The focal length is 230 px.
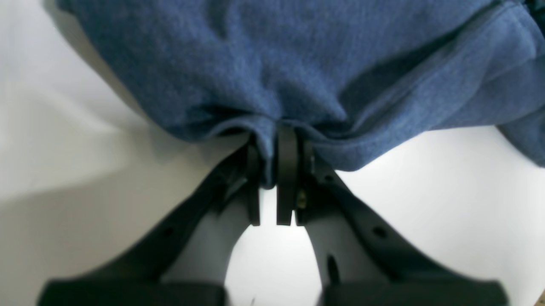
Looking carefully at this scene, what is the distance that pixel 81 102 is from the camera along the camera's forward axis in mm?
104

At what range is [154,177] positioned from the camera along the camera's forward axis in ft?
0.378

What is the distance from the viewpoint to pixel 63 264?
103mm

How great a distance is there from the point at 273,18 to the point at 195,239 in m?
0.100

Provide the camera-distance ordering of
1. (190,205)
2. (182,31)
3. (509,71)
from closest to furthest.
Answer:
1. (190,205)
2. (182,31)
3. (509,71)

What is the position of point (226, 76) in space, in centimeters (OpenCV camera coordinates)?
(-2.2, -3.5, 10.1)

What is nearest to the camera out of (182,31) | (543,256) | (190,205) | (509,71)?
(190,205)

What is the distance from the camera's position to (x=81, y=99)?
0.104 meters

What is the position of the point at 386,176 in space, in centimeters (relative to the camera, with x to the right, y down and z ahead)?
(7.6, 1.5, 16.1)

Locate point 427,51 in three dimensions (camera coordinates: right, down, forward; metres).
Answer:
(0.086, -0.060, 0.131)

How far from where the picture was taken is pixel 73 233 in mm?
105

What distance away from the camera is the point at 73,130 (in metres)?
0.104

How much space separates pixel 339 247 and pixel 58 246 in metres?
0.123

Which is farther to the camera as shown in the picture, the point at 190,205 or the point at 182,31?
the point at 182,31

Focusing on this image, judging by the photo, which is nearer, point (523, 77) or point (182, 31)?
point (182, 31)

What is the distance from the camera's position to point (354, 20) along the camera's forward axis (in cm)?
11.5

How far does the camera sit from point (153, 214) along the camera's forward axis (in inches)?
4.53

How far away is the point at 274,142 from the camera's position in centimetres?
9.9

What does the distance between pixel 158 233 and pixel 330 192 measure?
0.053m

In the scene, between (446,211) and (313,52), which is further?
(446,211)

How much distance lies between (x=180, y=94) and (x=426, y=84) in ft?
0.421

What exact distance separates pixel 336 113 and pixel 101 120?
0.374 feet

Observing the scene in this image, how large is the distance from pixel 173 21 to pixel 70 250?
0.113 metres
